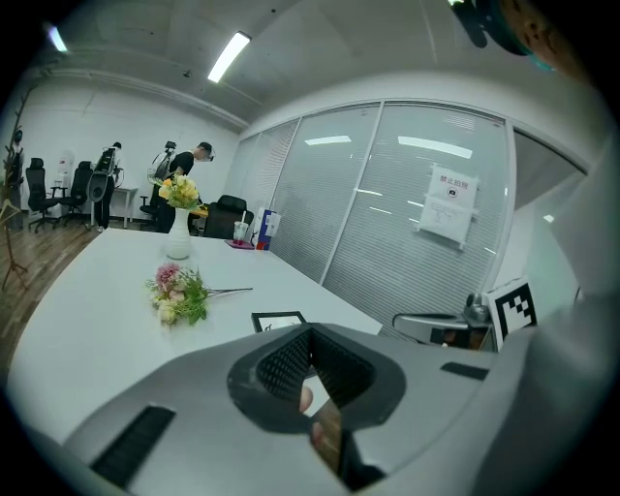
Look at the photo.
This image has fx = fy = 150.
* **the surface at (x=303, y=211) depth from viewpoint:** 145 cm
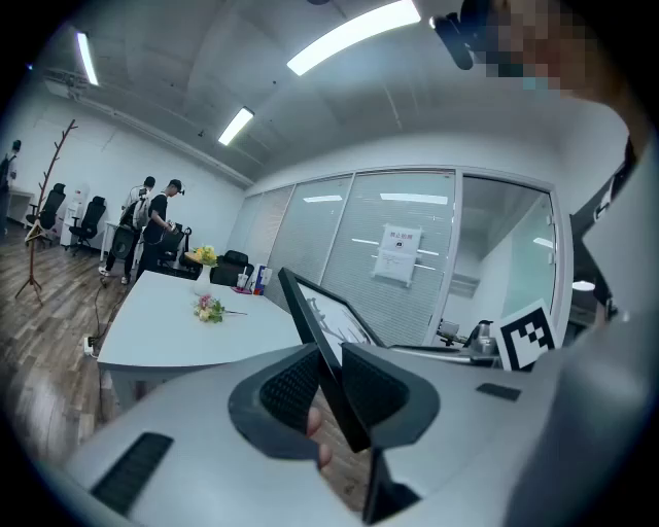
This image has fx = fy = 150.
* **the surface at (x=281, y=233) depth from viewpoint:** 224 cm
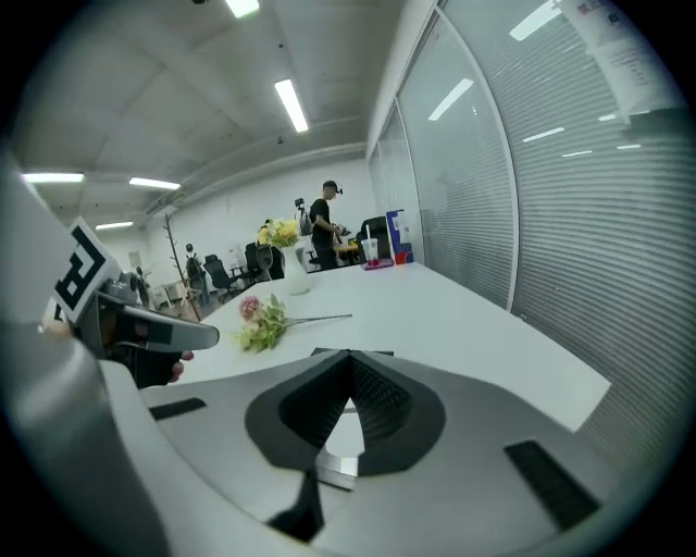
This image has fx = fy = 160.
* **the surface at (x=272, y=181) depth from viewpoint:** 361 cm
